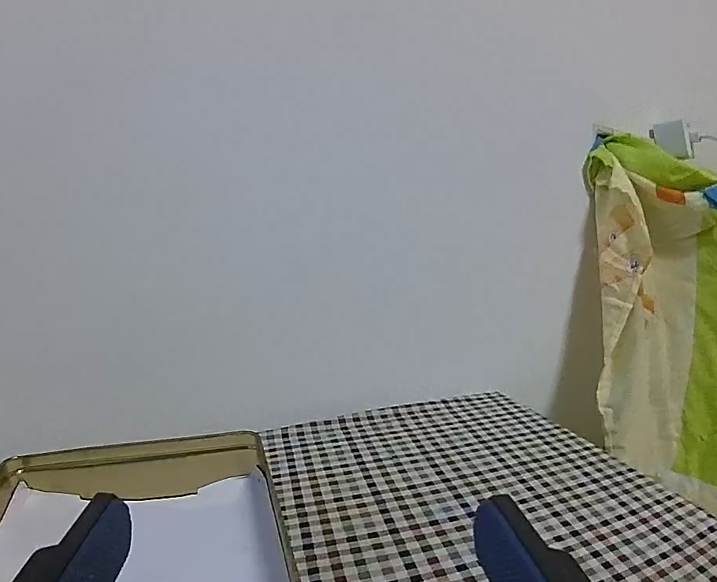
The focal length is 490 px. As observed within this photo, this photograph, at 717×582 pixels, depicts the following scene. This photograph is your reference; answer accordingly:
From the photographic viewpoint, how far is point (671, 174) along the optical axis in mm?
487

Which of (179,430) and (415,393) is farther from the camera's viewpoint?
(415,393)

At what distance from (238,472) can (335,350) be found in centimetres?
15.5

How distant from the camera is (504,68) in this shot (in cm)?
46.6

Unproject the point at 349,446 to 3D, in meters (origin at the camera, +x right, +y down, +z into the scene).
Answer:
(-0.006, 0.127, 0.391)

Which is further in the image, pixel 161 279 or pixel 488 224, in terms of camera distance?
pixel 488 224

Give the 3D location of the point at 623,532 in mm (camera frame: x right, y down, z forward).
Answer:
(170, 141, 245)

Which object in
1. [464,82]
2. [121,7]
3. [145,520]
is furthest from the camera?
[464,82]

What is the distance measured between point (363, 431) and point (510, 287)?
0.710 feet

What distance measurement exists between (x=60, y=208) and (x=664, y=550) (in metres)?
0.492

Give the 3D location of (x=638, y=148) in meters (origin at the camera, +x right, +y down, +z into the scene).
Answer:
(0.344, -0.184, 0.516)

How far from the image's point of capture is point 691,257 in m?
0.483

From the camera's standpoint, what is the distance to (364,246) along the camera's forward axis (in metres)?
0.439

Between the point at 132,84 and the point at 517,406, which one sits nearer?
the point at 132,84

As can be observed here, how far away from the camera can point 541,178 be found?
0.501 m

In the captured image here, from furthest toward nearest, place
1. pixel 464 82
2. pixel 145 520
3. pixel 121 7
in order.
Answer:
pixel 464 82 > pixel 121 7 > pixel 145 520

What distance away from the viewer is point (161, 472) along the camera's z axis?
0.303 metres

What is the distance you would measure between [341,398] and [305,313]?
0.090 meters

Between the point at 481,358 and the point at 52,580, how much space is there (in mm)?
476

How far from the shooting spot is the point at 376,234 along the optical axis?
17.37 inches

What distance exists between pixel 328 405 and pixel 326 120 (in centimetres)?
25.8

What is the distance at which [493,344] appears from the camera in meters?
0.505

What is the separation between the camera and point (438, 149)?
452 mm
